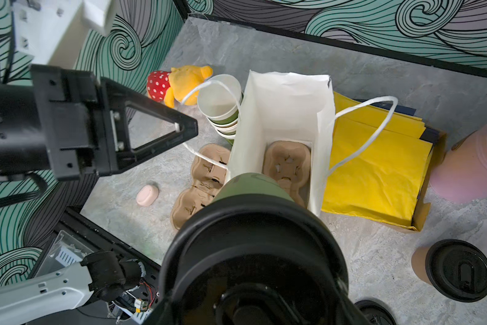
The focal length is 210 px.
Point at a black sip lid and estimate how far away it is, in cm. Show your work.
Location: (458, 266)
Edge pixels: (448, 297), (470, 243)
Apparent size = √((470 - 448)² + (297 - 243)²) = 58 px
Physical size ≈ 8.9 cm
Depth = focal length × physical size / apparent size = 210 × 8.9 / 58 = 32.2 cm
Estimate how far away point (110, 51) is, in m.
0.60
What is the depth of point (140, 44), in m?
0.67
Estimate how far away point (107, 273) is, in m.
0.41
